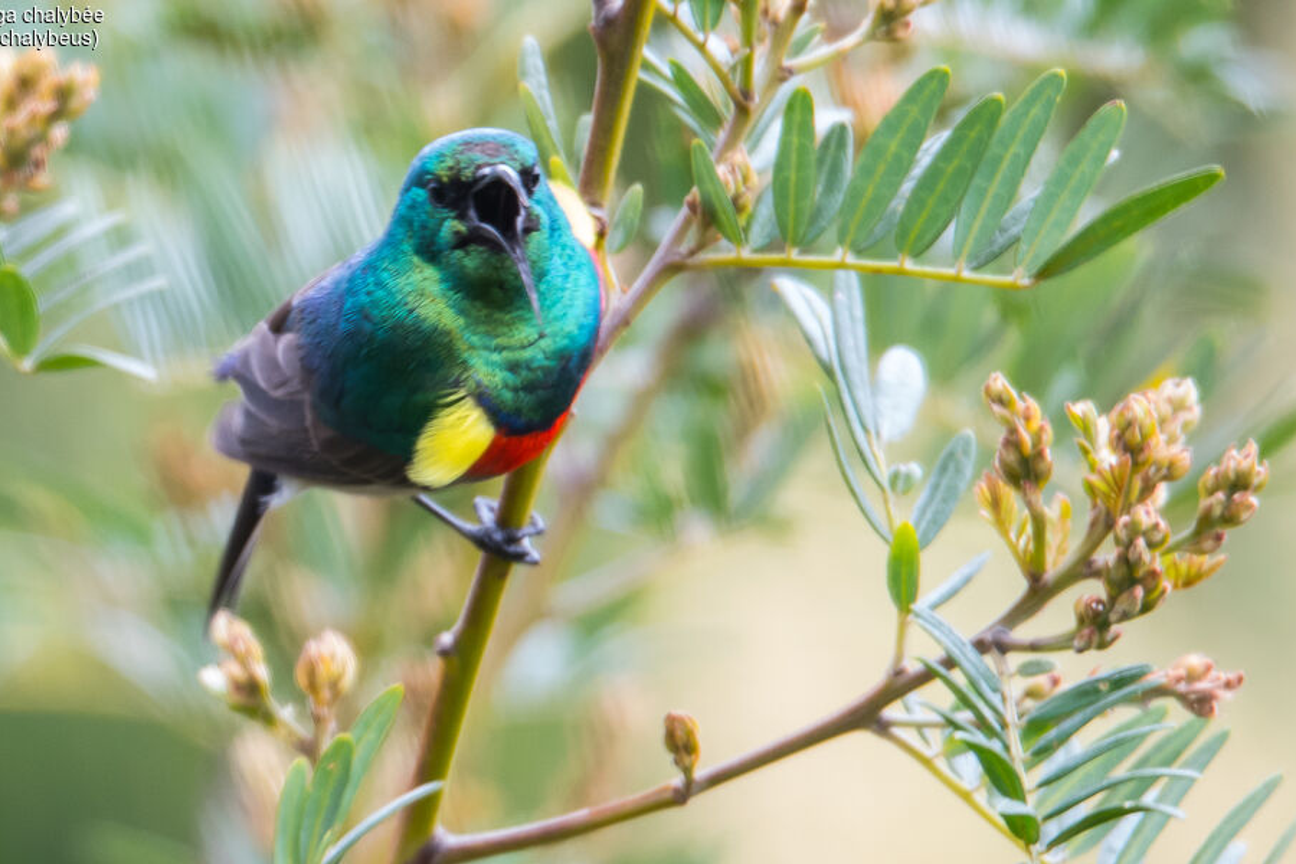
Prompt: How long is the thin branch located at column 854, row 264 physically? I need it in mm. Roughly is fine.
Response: 48 millimeters

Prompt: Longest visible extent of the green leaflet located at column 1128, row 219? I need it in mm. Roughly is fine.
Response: 27 millimeters

